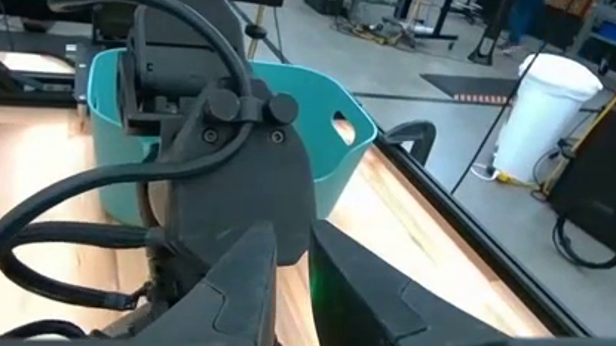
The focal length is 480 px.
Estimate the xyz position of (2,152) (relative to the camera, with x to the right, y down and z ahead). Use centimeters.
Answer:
(-33.3, -2.2, 48.3)

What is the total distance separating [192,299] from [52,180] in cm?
47.0

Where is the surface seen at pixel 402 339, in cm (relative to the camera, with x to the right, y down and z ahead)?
(1.1, 2.0, 6.1)

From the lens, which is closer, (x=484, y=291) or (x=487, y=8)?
(x=484, y=291)

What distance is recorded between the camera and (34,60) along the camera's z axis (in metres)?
0.664

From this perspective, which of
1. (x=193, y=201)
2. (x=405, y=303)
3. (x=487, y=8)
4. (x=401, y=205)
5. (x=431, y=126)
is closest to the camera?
(x=405, y=303)

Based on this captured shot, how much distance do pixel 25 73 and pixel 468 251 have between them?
595 millimetres

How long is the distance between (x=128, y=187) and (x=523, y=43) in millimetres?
5578

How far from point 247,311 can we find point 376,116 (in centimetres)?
290.4

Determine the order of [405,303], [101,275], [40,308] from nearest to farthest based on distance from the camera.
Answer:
[405,303] < [40,308] < [101,275]

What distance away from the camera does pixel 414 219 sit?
591 mm

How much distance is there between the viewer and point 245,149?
19.8 centimetres

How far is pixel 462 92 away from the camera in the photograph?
366.0 cm

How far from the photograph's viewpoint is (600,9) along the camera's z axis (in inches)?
177.76

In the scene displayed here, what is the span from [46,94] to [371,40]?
13.298 feet

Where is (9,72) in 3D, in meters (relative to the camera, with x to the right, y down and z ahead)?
(-0.375, -0.127, 0.555)

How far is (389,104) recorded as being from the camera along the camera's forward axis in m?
3.136

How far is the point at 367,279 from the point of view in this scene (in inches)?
3.04

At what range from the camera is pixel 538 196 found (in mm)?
2571

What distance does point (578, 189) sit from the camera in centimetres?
227.5

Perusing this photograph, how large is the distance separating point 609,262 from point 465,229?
1852mm

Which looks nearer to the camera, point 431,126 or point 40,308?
point 40,308
